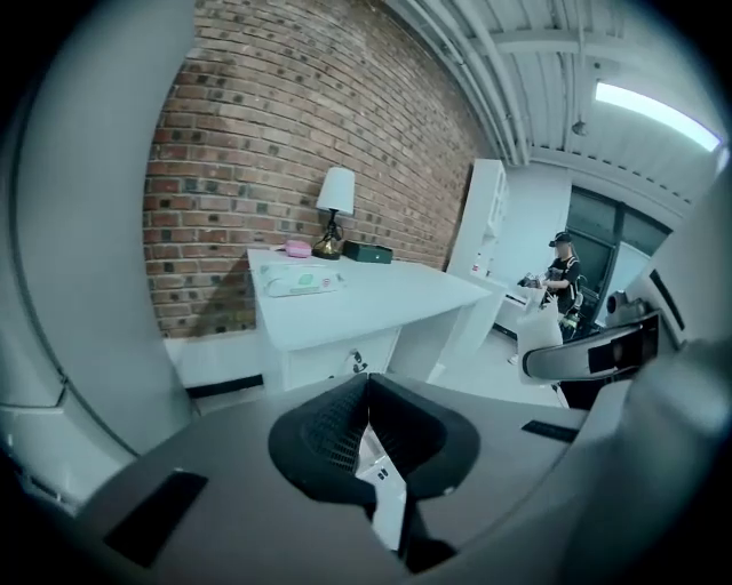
**Question:** How far from the camera would you say point (414,162) is, in inches? Tell me briefly.
**Answer:** About 41.6 inches from the camera.

**Question:** So which is further, point (371,145) or point (511,242)? Answer in a sentence.
**Answer:** My answer is point (511,242).

**Question:** Please compute the straight-line distance between point (511,242) and point (347,367). Use inches. Tell me briefly.
**Answer:** Roughly 123.5 inches in a straight line.

**Question:** Which is closer: point (506,170), point (347,367)? Tell me briefly.
**Answer:** point (347,367)

**Question:** i need the depth for point (348,267)
Use inches. Tell me briefly.
**Answer:** Maybe 28.0 inches.

